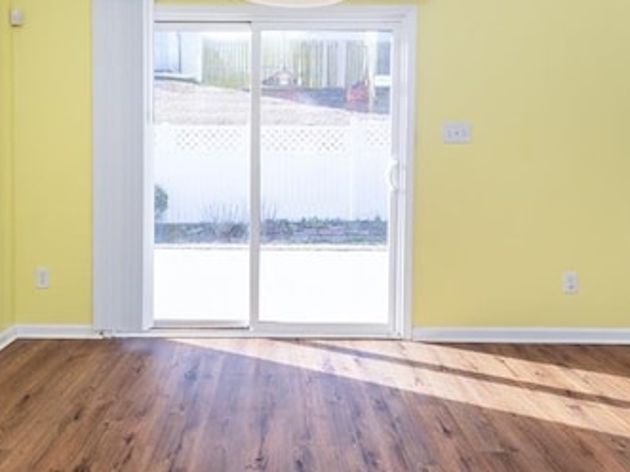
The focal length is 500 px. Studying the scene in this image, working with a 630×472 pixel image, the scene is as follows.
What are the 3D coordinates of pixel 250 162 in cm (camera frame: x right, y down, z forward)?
(-42, -48, 311)

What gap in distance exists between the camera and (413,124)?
307cm

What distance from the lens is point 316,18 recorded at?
2926 mm

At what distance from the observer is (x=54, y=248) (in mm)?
3036

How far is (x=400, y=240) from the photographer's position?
3228mm

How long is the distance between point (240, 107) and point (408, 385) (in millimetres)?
1853

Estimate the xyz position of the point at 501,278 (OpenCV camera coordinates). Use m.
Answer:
(1.14, 0.23, 3.28)

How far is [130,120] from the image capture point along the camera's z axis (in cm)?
293

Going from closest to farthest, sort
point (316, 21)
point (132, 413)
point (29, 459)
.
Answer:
point (29, 459), point (132, 413), point (316, 21)

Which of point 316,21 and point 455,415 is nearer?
point 455,415

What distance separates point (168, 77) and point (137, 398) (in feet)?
6.12

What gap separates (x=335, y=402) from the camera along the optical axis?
251 centimetres

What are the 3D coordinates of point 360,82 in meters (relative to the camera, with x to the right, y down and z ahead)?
(0.28, -0.99, 3.10)

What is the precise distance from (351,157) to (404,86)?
0.54 metres

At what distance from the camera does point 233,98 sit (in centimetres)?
305

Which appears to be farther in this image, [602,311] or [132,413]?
[602,311]

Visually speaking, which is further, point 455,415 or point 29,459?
point 455,415

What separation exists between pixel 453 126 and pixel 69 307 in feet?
8.67

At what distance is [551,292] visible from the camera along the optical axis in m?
3.31

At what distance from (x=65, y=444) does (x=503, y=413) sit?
1.90 meters

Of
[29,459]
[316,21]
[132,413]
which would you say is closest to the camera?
[29,459]

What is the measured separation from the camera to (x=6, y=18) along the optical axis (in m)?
2.74

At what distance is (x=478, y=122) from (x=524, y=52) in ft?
1.68
